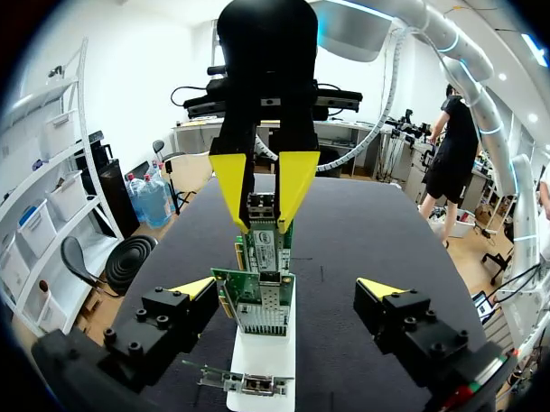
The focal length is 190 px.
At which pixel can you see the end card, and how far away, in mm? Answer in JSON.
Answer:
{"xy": [257, 306], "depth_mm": 159}

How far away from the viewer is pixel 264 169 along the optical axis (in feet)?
9.504

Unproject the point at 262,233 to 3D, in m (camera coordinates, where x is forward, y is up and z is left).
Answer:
(0.127, -0.019, 0.009)

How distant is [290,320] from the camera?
229 mm

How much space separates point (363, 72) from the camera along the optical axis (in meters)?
2.100

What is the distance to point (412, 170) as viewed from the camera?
5.403 ft

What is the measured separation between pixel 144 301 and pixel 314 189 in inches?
21.49

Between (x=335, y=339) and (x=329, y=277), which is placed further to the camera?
(x=329, y=277)

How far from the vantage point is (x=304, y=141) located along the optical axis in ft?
0.421

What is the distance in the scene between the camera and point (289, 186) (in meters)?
0.123

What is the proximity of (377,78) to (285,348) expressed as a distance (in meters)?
3.225

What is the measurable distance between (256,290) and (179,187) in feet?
4.764

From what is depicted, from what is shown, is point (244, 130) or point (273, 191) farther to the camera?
point (273, 191)

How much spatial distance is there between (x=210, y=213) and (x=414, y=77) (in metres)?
3.108

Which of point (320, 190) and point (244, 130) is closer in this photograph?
point (244, 130)

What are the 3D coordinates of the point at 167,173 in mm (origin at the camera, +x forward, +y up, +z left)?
(1234, 244, 797)

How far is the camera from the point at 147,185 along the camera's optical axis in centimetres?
143.8

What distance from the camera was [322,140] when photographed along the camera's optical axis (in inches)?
103.47

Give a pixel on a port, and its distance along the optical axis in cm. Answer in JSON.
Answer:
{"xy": [261, 206], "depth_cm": 11.7}
